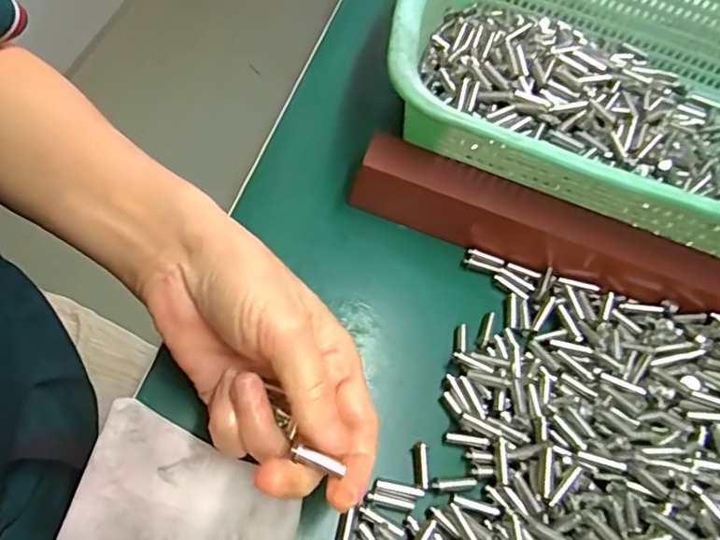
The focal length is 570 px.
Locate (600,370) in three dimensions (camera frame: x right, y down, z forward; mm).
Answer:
(122, 51, 301)

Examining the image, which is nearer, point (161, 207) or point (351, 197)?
point (161, 207)

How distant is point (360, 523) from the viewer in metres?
0.243

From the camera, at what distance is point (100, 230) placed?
0.803 ft

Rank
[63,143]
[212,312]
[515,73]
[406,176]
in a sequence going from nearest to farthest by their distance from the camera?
[212,312]
[63,143]
[406,176]
[515,73]

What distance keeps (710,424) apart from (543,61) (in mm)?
219

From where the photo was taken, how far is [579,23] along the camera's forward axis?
44.0cm

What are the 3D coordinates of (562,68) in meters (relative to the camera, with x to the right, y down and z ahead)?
(0.120, -0.120, 0.350)

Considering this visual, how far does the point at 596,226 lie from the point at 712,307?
0.077 metres

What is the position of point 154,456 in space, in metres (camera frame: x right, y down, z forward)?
(-0.087, 0.078, 0.233)

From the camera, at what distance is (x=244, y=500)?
23.5 centimetres

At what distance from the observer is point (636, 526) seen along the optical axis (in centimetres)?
26.0

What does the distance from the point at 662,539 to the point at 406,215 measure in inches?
7.60

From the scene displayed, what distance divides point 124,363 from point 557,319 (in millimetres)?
309

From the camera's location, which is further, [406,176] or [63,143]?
[406,176]

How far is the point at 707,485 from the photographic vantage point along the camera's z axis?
0.275 metres

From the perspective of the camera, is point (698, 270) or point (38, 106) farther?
point (698, 270)

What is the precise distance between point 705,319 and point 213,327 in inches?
10.33

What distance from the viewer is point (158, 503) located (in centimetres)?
22.6

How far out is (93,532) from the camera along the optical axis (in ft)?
0.704

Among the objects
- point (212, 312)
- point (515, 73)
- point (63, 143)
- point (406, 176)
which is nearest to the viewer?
point (212, 312)

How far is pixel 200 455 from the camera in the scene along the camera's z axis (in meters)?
0.236

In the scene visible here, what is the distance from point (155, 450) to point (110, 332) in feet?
0.797
